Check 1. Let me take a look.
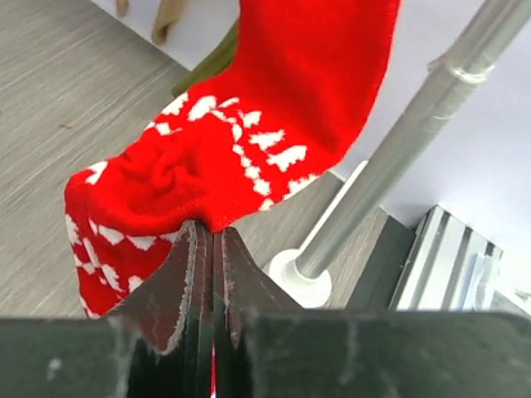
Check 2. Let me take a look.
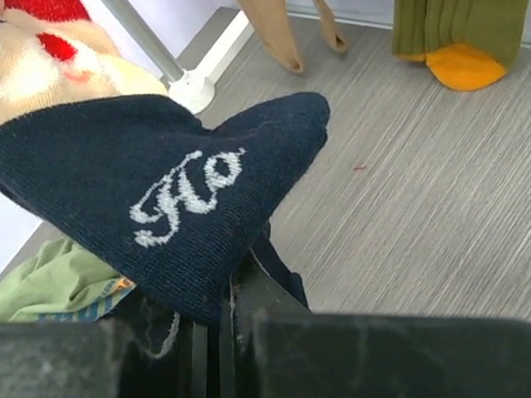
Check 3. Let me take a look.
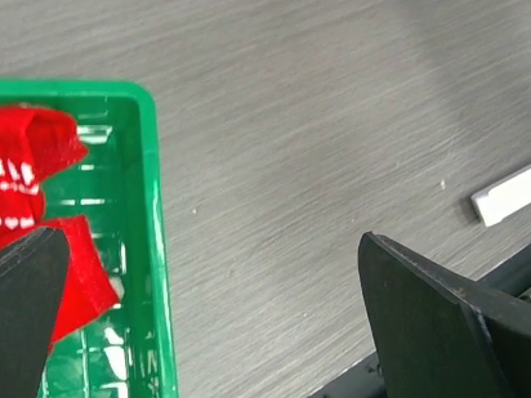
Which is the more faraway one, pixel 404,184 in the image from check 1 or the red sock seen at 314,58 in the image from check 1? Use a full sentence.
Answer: Of pixel 404,184 in the image from check 1 and the red sock seen at 314,58 in the image from check 1, the one farther from the camera is pixel 404,184 in the image from check 1.
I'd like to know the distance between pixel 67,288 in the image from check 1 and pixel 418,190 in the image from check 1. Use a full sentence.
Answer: A straight line from pixel 67,288 in the image from check 1 to pixel 418,190 in the image from check 1 would be 15.8 inches long.
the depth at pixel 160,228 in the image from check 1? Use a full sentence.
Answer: Relative to the camera, pixel 160,228 in the image from check 1 sits at a depth of 5.7 inches.
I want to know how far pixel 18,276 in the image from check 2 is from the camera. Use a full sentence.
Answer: The distance between the lens and pixel 18,276 in the image from check 2 is 21.6 inches.
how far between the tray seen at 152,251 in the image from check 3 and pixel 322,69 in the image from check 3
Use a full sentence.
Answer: The direct distance between the tray seen at 152,251 in the image from check 3 and pixel 322,69 in the image from check 3 works out to 9.7 inches.
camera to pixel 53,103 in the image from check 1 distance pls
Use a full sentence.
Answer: The z-distance from the camera to pixel 53,103 in the image from check 1 is 18.4 inches.
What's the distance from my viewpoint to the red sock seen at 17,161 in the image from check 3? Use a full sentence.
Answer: The camera depth at the red sock seen at 17,161 in the image from check 3 is 11.9 inches.
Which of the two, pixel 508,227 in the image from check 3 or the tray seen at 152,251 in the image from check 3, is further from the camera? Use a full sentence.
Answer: Out of pixel 508,227 in the image from check 3 and the tray seen at 152,251 in the image from check 3, the one further from the camera is pixel 508,227 in the image from check 3.
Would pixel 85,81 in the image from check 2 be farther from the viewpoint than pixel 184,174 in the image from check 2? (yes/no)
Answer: yes
